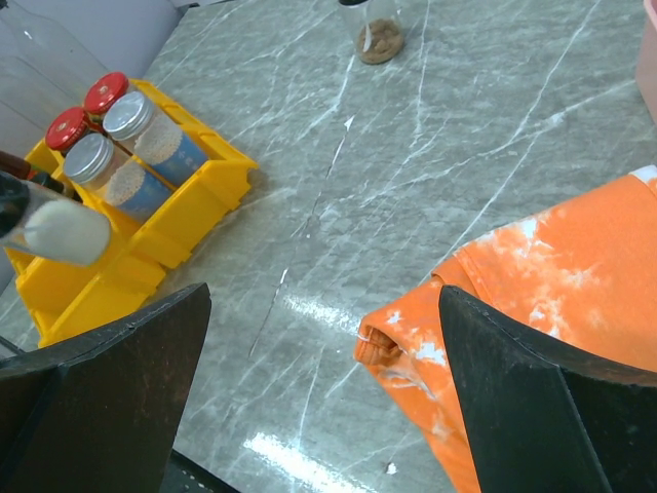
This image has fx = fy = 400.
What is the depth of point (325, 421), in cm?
36.0
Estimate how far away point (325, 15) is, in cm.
63.6
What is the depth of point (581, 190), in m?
0.36
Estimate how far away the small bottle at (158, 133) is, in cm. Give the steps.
Physical size ~ 5.6 cm
Edges: (138, 156), (171, 120)
Size in pixels = sqrt((171 - 138)**2 + (156 - 120)**2) = 49 px
Distance from the camera = focal length * physical size / size in pixels = 400 * 5.6 / 49 = 45.7 cm
